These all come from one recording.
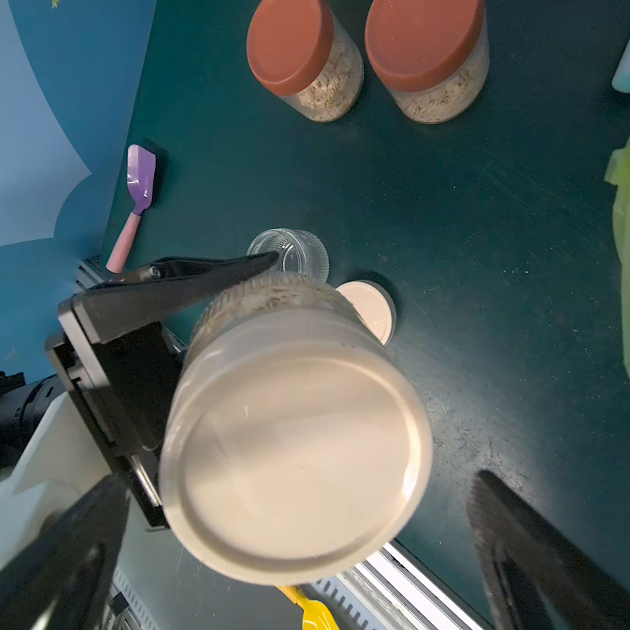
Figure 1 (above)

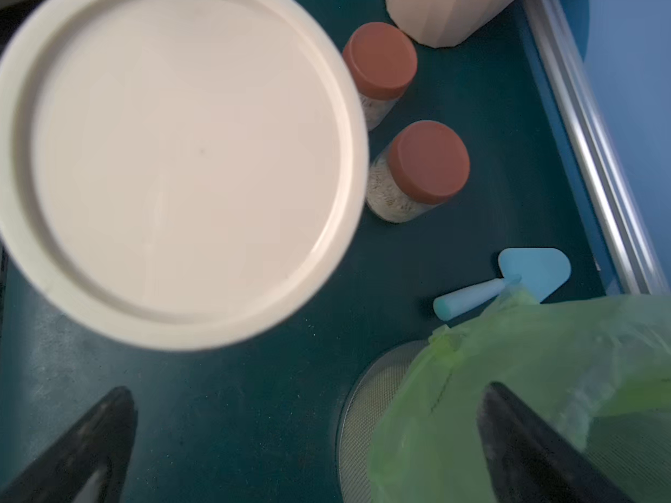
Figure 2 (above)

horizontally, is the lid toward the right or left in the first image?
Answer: Right.
